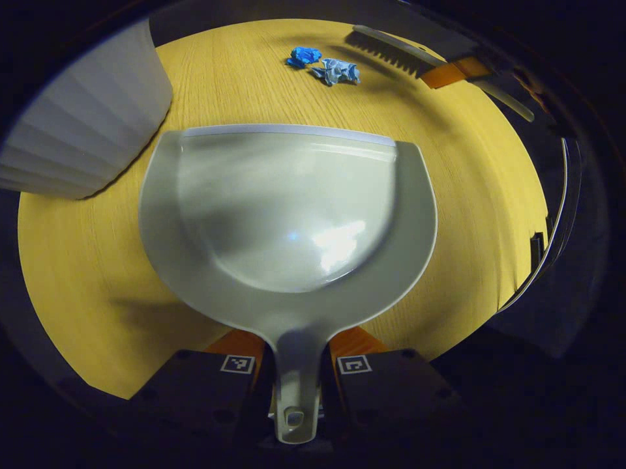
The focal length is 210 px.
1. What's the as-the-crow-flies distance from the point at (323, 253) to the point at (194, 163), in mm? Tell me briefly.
I'd say 131 millimetres.
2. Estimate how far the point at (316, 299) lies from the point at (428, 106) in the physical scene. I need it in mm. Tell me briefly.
About 275 millimetres apart.
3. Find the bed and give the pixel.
This photo doesn't show any bed.
